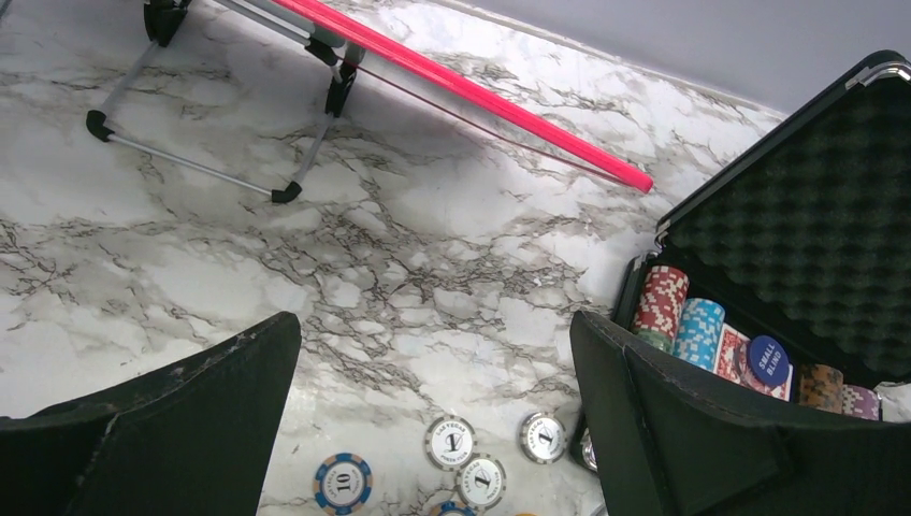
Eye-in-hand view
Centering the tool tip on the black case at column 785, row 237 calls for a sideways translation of 0.290 m to the right.
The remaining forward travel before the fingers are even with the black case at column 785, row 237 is 0.189 m.
